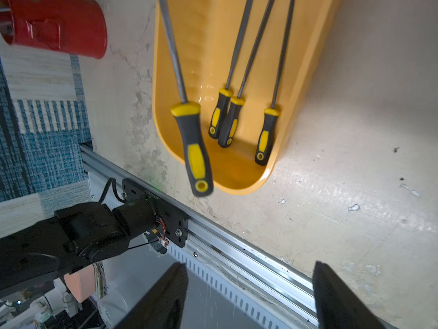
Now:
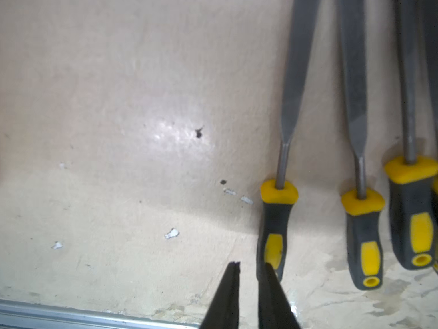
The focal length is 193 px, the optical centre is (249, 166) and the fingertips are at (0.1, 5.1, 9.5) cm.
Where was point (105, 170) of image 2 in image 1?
[333, 163]
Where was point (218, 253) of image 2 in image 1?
[381, 230]
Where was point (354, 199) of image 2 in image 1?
out of view
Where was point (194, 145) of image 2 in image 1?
[389, 156]
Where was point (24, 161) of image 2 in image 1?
[296, 154]
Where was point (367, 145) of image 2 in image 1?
out of view
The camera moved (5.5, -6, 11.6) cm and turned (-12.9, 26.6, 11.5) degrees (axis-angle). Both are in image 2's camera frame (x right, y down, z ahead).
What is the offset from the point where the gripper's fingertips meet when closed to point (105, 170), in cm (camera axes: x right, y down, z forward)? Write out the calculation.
Match in image 1: (333, 163)
Lens distortion: small
Without the rotation = (333, 163) rotated by (12.9, -26.6, -11.5) degrees = (234, 113)
Parallax in x = 234 - 105 = 129 px
Pixels from centre = 234 - 249 = -15 px
Depth = (focal length * move right - pixels from centre * move ahead) / parallax = (193 * 5.5 - (-15) * 11.6) / 129 = (1061.5 - (-174)) / 129 = 1235.5 / 129 = 9.6 cm
Right of the camera = (x - centre x) * depth / focal length = (105 - 249) * 9.6 / 193 = -7.2 cm
Down from the camera = (y - centre y) * depth / focal length = (170 - 166) * 9.6 / 193 = 0.2 cm
From the fingertips = (right, down, depth) - fingertips = (-7.2, 0.2, 9.6) - (0.1, 5.1, 9.5) = (-7.3, -4.9, 0.1) cm
Between the fingers? no
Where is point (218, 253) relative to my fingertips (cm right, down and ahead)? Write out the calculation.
Match in image 1: (381, 230)
Lens distortion: small
Without the rotation = (381, 230) rotated by (12.9, -26.6, -11.5) degrees = (277, 163)
Parallax in y = 163 - 253 = -90 px
Pixels from centre = 163 - 166 = -3 px
Depth = (focal length * move down - pixels from centre * move ahead) / parallax = (193 * (-6) - (-3) * 11.6) / (-90) = (-1158 - (-34.8)) / (-90) = -1123.2 / (-90) = 12.5 cm
Right of the camera ≈ -2.1 cm
Down from the camera ≈ 5.3 cm
From the fingertips = (right, down, depth) - fingertips = (-2.1, 5.3, 12.5) - (0.1, 5.1, 9.5) = (-2.2, 0.2, 3.0) cm
Between the fingers? no
